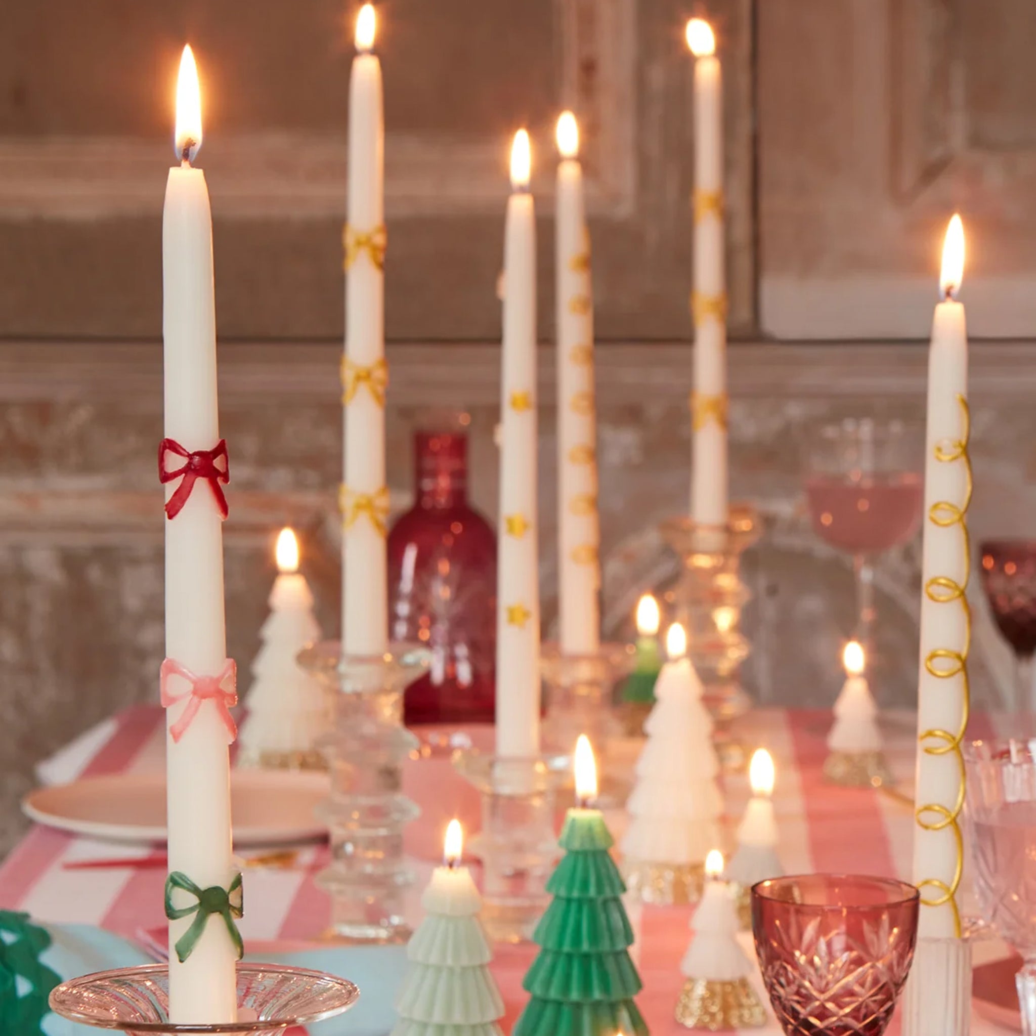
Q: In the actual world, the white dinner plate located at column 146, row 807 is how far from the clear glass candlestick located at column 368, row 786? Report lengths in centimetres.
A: 30.7 centimetres
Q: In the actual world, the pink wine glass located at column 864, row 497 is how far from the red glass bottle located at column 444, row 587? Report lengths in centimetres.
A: 32.4 centimetres
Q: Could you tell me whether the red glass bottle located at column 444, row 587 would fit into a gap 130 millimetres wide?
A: yes
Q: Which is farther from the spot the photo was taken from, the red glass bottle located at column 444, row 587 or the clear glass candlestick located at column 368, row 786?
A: the red glass bottle
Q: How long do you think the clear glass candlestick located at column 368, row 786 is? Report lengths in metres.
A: 0.132 metres
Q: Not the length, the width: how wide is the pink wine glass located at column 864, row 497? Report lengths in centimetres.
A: 8.0 centimetres
